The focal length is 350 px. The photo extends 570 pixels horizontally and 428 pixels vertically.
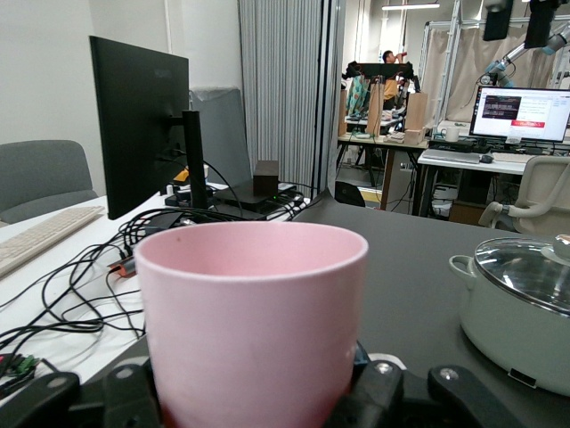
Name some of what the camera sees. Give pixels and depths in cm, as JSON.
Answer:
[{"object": "pink cup", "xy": [254, 322], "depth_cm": 7.6}]

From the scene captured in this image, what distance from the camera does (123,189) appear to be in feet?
2.209

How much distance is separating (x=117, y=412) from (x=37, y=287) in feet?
2.532

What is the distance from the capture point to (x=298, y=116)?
7.790 ft

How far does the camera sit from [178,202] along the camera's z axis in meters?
1.180

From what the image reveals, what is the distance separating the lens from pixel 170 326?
0.268 ft

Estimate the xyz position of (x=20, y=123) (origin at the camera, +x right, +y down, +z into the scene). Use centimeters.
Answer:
(-148.8, -52.3, 190.0)

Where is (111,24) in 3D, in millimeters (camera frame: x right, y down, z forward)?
(-1091, -1196, 2117)

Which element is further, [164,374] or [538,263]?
[538,263]

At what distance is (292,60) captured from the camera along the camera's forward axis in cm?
226.8

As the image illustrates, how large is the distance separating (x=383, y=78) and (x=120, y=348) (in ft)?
8.615

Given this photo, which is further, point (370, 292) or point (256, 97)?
point (256, 97)

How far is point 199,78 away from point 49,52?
853mm

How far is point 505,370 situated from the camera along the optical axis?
1.634 feet

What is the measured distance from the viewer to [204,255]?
13.2 centimetres

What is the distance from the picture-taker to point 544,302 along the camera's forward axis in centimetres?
43.8

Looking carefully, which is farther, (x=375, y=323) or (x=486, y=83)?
(x=486, y=83)

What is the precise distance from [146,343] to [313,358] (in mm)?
545
